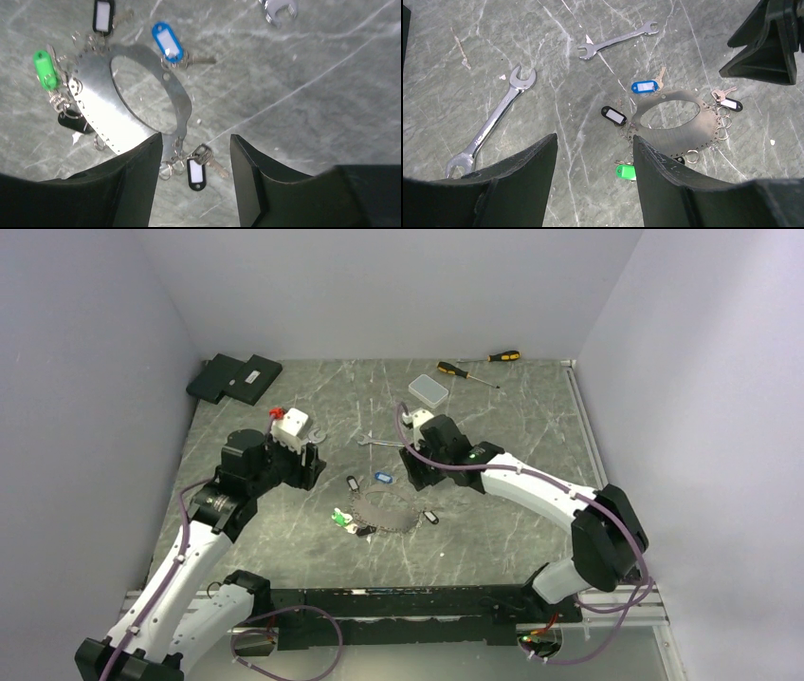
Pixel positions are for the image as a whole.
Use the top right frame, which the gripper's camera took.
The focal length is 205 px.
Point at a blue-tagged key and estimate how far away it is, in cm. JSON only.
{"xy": [644, 86], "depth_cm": 37.6}
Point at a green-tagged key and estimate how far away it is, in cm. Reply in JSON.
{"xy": [625, 171], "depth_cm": 33.9}
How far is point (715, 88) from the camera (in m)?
0.384
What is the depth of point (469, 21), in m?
0.408
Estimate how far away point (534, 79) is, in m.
0.373
